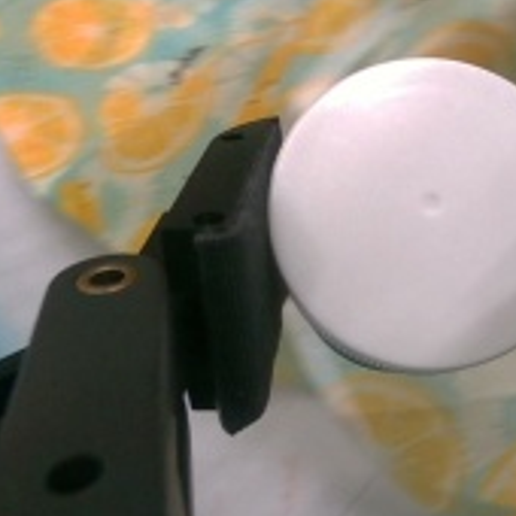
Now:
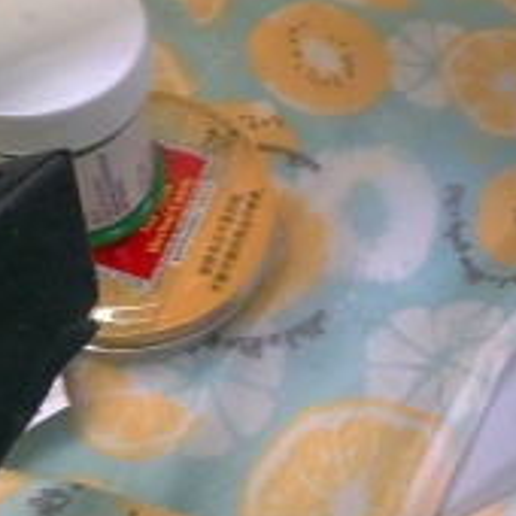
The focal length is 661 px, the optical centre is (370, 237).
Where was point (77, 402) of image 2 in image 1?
hidden
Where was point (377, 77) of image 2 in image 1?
out of view
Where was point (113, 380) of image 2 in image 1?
hidden
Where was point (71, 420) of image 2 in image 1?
hidden
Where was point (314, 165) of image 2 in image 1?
out of view
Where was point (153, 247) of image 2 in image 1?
out of view
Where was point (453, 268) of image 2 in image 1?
out of view
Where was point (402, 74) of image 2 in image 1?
out of view
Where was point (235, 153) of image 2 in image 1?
out of view
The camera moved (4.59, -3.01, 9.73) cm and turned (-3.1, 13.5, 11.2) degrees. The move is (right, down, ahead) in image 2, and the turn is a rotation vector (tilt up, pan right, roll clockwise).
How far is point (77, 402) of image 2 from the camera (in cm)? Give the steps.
Match in image 1: hidden, so can't triangulate
Estimated depth ≈ 16.0 cm
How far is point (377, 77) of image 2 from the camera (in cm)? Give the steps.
Match in image 1: out of view, so can't triangulate
Estimated depth ≈ 22.5 cm
